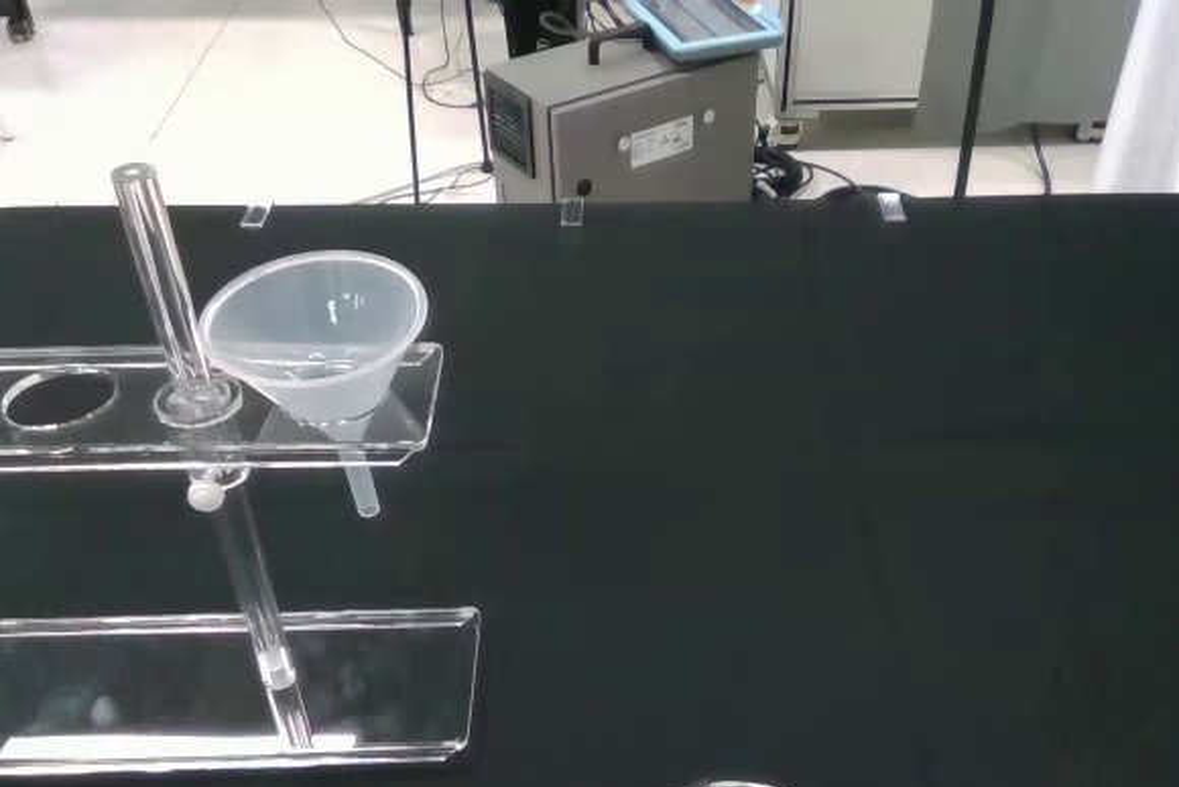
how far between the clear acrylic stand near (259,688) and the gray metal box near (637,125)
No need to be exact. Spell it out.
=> One hundred fifty-seven centimetres
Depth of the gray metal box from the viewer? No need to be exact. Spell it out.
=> Two hundred three centimetres
